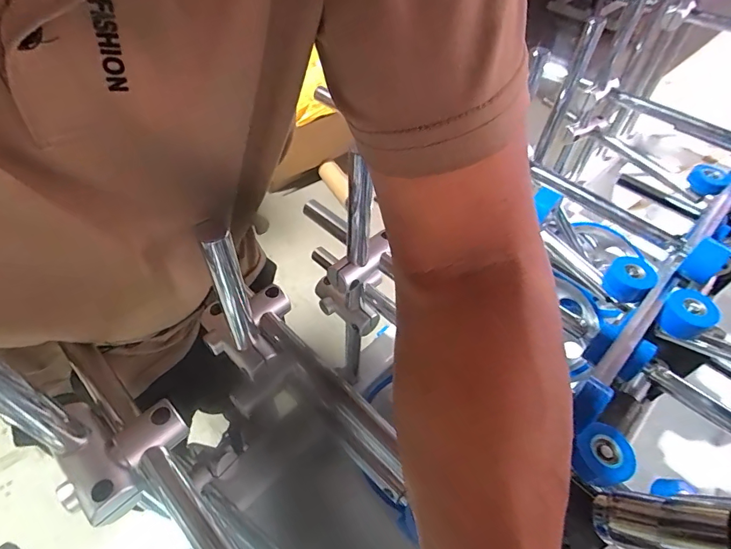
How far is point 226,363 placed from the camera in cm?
54.0

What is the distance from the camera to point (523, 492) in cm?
18.9

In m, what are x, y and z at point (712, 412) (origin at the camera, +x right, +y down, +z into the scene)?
(0.345, 0.137, 0.440)

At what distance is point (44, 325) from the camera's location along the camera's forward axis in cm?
26.3

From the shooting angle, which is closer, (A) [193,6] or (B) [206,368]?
(A) [193,6]

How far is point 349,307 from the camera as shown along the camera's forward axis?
1.629 feet

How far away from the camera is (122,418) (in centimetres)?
30.6

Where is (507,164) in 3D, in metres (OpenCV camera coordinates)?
(0.060, -0.047, 0.185)

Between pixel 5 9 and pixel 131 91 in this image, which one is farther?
pixel 131 91

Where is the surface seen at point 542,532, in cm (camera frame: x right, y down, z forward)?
(7.7, 11.3, 19.1)

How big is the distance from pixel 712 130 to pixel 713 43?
0.74m

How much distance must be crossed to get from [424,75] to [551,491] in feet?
0.60

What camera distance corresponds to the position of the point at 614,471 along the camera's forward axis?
367 mm

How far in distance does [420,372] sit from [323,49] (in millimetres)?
156

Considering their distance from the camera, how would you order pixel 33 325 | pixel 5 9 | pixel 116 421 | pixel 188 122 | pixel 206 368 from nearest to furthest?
1. pixel 5 9
2. pixel 188 122
3. pixel 33 325
4. pixel 116 421
5. pixel 206 368

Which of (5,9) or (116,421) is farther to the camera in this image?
(116,421)

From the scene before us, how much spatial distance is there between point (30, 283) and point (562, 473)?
28.3cm

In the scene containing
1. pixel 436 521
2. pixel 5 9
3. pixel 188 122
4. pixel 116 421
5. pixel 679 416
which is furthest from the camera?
pixel 679 416

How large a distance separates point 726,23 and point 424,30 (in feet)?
3.58

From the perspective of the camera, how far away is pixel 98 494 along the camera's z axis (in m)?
0.26

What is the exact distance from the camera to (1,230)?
0.18 meters

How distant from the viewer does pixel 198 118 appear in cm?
18.2

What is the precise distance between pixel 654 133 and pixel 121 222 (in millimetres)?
1410
